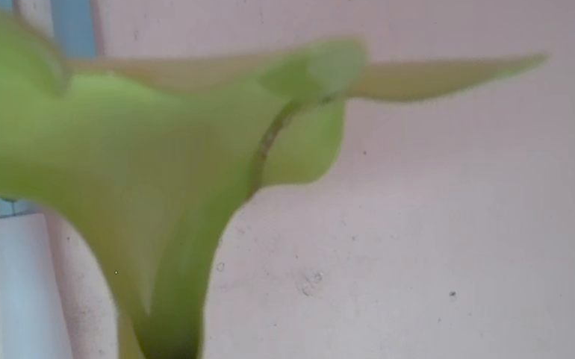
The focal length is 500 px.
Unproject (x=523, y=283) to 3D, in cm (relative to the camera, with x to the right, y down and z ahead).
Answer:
(9.2, 4.1, 23.2)

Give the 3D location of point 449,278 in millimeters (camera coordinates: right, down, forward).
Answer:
(61, 38, 220)

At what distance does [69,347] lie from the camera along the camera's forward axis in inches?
6.16

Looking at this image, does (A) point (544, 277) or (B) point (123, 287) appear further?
(A) point (544, 277)

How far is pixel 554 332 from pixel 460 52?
0.374ft

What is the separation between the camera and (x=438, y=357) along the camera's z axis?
0.217m

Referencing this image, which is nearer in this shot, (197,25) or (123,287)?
(123,287)

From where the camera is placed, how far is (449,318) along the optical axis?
219 mm

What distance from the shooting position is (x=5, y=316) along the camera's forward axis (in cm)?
15.0

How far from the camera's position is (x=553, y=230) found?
0.237 m

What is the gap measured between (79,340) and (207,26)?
0.117m

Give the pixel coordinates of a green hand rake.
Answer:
(104, 129)

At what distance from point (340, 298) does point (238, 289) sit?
4.1 cm

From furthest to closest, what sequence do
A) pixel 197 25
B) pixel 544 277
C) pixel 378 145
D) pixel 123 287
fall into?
pixel 544 277, pixel 378 145, pixel 197 25, pixel 123 287

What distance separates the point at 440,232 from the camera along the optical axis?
0.219 metres

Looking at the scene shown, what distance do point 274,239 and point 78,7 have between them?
4.18 inches

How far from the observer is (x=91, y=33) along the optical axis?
0.170 meters

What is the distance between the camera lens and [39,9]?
6.54 inches
